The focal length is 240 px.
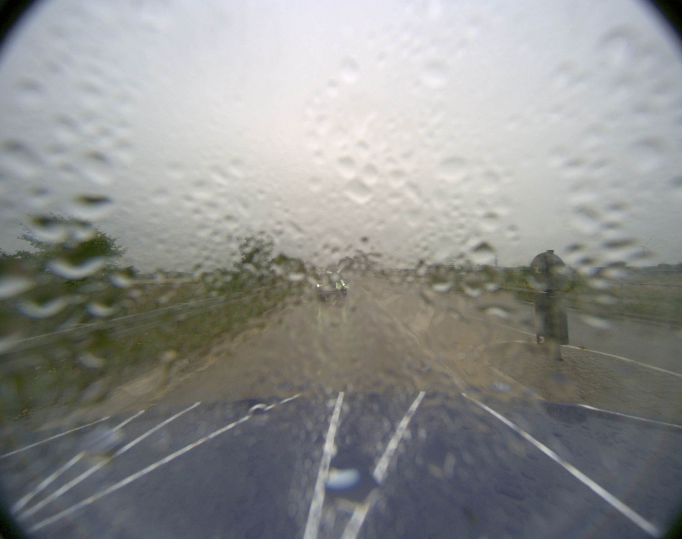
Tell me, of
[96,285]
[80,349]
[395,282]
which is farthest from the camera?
[395,282]

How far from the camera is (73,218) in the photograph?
26.4 ft

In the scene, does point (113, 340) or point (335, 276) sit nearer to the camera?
point (113, 340)

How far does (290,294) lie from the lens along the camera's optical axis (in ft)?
42.3

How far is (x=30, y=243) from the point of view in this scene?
737 cm

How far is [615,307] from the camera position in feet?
26.7

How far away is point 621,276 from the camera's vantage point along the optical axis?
35.6 ft

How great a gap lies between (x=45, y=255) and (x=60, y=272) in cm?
56

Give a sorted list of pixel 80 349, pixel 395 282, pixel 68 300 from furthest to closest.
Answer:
1. pixel 395 282
2. pixel 68 300
3. pixel 80 349

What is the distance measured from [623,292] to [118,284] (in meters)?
21.2

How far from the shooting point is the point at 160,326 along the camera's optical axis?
433 cm

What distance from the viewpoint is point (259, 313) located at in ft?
25.3

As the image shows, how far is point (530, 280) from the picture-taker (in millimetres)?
3476

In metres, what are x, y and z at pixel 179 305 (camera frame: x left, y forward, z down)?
(6.77, 9.94, 1.40)

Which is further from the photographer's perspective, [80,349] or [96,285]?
[96,285]

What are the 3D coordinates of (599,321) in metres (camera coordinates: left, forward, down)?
(-8.91, 8.30, 1.70)

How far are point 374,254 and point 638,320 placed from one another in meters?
61.5

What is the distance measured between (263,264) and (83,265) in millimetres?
14851

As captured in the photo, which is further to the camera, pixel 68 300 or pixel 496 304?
pixel 496 304

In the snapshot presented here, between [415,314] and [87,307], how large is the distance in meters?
10.4

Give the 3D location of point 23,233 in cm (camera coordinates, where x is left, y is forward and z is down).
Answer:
(987, 741, -119)

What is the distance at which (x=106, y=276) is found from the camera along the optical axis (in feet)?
25.3

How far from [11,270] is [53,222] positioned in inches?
69.2
